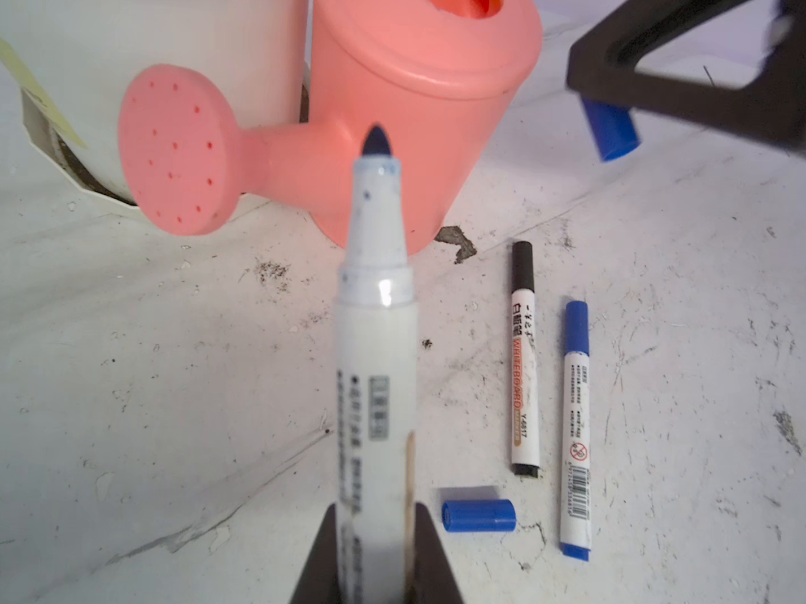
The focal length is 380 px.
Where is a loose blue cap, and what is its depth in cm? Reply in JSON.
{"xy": [478, 515], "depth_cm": 18.6}
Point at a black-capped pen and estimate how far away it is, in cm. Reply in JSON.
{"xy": [524, 359], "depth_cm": 22.1}
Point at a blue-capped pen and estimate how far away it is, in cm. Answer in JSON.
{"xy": [576, 429], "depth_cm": 21.2}
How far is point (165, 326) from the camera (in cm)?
19.9
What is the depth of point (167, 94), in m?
0.099
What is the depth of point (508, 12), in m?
0.156
